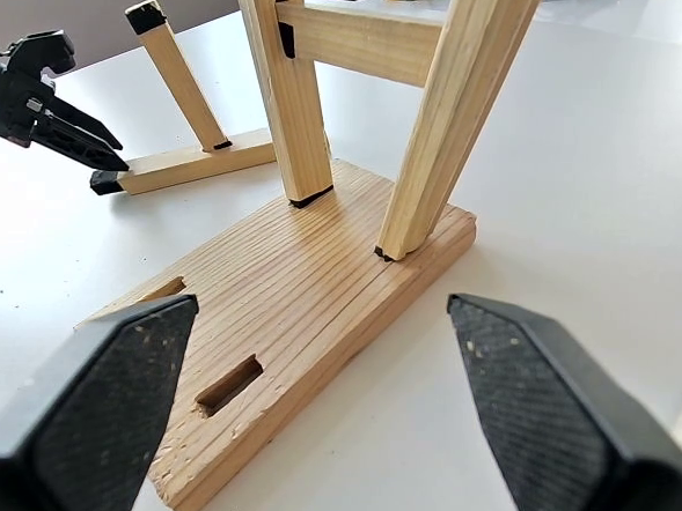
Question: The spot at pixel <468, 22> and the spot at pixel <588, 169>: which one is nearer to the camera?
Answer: The closer one is the spot at pixel <468, 22>.

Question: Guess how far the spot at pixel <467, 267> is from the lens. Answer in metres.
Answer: 0.233 m.

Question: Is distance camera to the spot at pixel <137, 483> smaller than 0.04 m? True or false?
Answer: false

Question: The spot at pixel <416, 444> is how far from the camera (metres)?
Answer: Close to 0.161 m.

